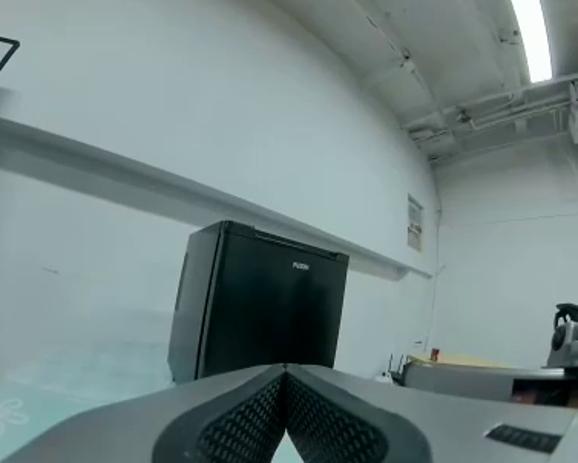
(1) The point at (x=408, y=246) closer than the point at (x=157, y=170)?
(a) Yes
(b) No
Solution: (b)
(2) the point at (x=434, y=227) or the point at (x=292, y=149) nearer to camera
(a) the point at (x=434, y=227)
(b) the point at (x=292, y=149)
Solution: (b)
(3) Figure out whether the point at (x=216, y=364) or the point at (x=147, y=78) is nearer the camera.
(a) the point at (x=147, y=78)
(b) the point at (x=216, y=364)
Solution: (b)
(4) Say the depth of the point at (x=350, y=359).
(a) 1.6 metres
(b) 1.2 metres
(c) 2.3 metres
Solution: (a)
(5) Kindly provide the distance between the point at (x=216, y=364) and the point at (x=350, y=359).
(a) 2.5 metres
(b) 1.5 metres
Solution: (b)
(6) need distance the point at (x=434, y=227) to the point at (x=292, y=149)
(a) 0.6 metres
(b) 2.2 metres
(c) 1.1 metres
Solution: (b)
